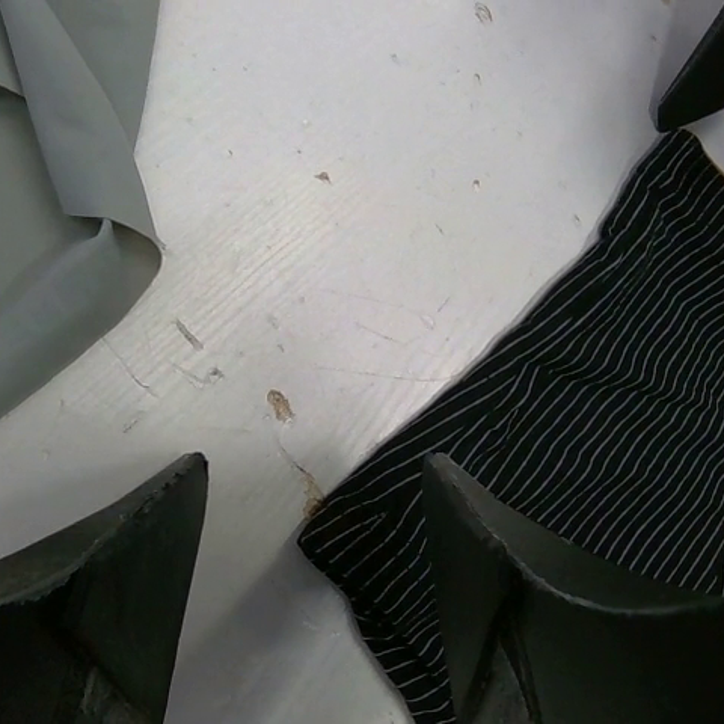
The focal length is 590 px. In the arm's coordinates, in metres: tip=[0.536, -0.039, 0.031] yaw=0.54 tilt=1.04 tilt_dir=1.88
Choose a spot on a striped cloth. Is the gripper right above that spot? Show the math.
Striped cloth: at (643, 415)
Going straight down, the gripper lands at: (297, 463)
Error right in the picture ≈ 0.134 m
Error up in the picture ≈ 0.017 m
Picture right, in the arm's axes = (cos(yaw), sin(yaw)) = (cos(0.54), sin(0.54)) = (0.858, 0.514)
Picture up, in the arm's axes = (-sin(yaw), cos(yaw)) = (-0.514, 0.858)
Move = error right × picture right + error up × picture up = 0.134 × (0.858, 0.514) + 0.017 × (-0.514, 0.858) = (0.106, 0.083) m
Goal = tip + move = (0.536, -0.039) + (0.106, 0.083) = (0.642, 0.044) m
Distance to move = √(0.106² + 0.083²) = 0.135 m
Lined up (within 0.02 m)? 0.135 ≥ 0.02, so no
